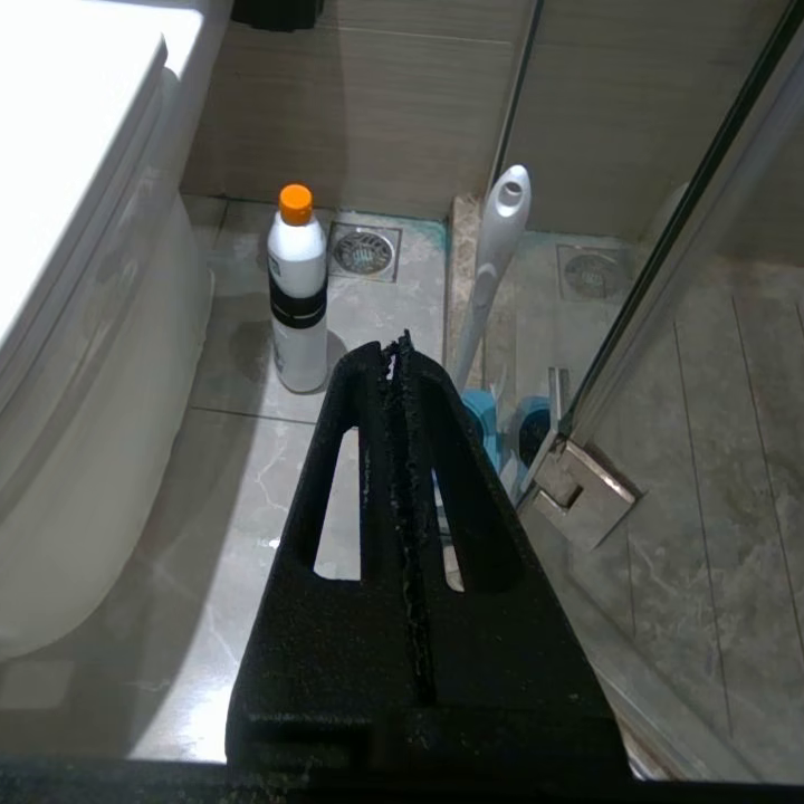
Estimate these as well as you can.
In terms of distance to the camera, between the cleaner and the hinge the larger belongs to the cleaner.
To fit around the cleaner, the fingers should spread six centimetres.
